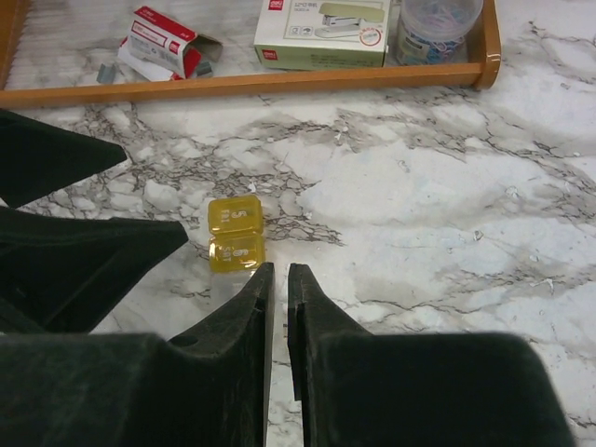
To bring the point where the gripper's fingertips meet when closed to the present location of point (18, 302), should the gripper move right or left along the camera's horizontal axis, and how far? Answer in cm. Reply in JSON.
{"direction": "left", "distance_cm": 10.5}

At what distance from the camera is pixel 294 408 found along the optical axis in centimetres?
26.1

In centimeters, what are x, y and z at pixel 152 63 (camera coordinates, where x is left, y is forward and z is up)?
(13.9, 34.4, 15.3)

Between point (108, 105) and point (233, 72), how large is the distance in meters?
0.130

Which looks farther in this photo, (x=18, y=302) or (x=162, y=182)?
(x=162, y=182)

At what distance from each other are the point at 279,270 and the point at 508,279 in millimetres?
171

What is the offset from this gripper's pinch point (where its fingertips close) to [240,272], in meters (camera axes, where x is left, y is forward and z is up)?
(0.037, 0.121, -0.016)

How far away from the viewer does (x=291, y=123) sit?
0.327m

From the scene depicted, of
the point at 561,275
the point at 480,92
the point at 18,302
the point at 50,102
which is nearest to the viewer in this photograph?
the point at 18,302

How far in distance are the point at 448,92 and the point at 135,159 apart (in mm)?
287

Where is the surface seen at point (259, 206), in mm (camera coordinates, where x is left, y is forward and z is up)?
(31, 283, 15)

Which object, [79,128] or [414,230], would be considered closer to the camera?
[414,230]

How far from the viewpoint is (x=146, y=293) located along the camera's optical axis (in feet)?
0.987

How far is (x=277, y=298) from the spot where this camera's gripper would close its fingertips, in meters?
0.142

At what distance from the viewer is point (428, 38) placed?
0.283 metres

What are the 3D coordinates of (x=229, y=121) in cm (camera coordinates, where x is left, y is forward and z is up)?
(6.4, 33.6, 9.5)

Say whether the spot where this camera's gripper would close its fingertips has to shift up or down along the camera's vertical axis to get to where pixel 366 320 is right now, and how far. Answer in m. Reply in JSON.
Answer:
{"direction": "down", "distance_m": 0.053}

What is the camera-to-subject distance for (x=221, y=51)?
0.354m

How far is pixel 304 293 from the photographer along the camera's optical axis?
10.6 centimetres

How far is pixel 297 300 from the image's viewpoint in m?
0.103

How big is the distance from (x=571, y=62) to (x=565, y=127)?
0.206ft

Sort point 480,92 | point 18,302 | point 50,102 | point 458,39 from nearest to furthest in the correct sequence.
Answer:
point 18,302 < point 458,39 < point 480,92 < point 50,102

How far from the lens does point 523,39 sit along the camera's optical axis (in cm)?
32.0

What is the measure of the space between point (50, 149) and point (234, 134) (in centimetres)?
14.9

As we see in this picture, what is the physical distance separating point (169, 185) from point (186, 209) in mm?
30

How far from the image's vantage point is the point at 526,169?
0.941 ft

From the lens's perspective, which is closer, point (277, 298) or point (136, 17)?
point (277, 298)
